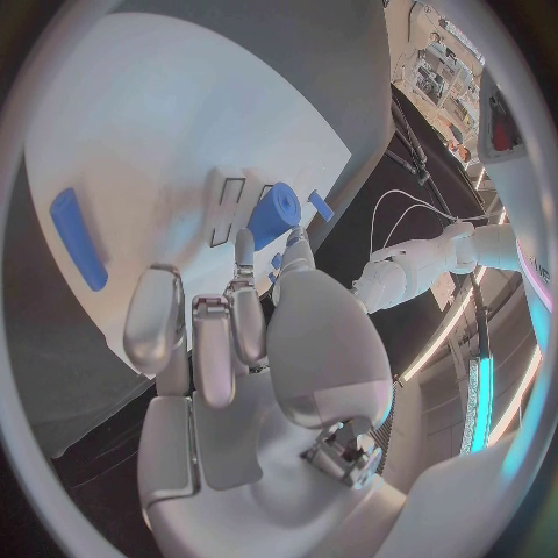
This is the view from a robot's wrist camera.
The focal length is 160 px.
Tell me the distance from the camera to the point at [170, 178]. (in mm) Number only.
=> 73
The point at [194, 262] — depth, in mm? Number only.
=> 140
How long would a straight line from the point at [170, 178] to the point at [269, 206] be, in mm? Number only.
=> 72
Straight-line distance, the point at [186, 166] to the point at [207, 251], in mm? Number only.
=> 77
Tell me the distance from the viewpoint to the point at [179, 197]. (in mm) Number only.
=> 86
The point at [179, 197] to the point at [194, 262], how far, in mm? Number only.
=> 63
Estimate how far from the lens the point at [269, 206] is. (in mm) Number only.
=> 118
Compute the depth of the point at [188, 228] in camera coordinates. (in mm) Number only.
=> 110
